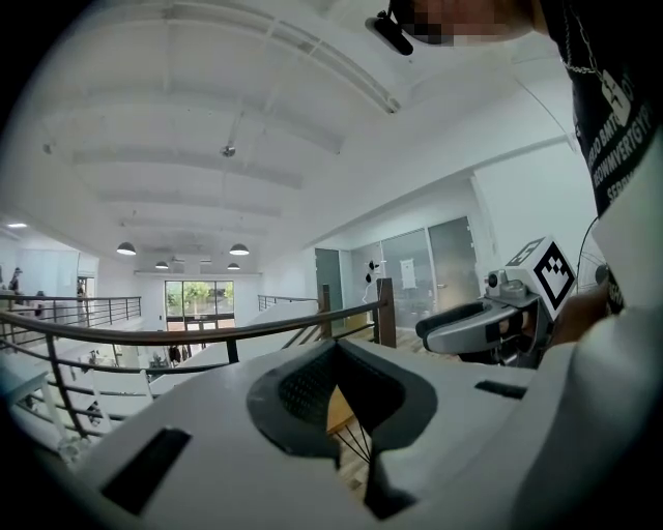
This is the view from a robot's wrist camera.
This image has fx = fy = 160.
The estimated depth of point column 459, row 186 from the camera is 8.8 ft.
Checking point column 241, row 142 against point column 278, row 266, the farther from the camera turns out to be point column 278, row 266.
Looking at point column 214, row 361 and point column 300, row 280, the one further back is point column 300, row 280.
